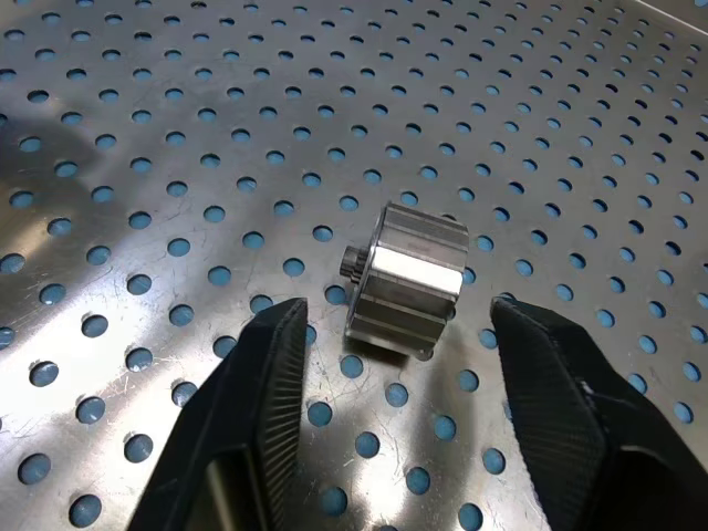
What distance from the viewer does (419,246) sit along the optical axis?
0.353 feet

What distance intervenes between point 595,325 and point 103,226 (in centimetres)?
16.0

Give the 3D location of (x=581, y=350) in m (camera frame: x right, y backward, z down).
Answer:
(0.040, -0.073, 0.014)

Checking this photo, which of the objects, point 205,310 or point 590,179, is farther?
point 590,179

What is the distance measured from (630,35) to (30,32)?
287 millimetres

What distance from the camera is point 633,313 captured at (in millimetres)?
148

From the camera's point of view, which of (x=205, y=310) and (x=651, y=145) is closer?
(x=205, y=310)

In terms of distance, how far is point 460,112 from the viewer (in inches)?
7.13

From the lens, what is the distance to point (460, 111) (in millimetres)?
182

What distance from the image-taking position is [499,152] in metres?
0.176

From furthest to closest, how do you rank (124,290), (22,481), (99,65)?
(99,65) → (124,290) → (22,481)

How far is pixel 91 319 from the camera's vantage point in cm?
11.6

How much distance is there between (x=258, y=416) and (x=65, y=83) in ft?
0.498

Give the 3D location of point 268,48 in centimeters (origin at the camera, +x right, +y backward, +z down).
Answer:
(-3.2, -17.8, -9.0)

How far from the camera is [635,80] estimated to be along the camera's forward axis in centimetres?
21.8

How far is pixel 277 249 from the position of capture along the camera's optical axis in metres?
0.135

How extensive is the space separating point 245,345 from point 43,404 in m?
0.065

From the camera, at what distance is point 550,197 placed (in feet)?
0.550

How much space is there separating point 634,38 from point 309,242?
0.228 meters

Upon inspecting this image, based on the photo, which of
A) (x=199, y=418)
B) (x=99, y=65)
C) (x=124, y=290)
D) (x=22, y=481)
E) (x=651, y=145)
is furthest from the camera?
(x=651, y=145)

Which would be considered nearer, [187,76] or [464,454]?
[464,454]

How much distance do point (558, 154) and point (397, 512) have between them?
5.94 inches

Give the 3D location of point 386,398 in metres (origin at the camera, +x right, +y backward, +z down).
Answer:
(0.011, -0.120, 0.037)
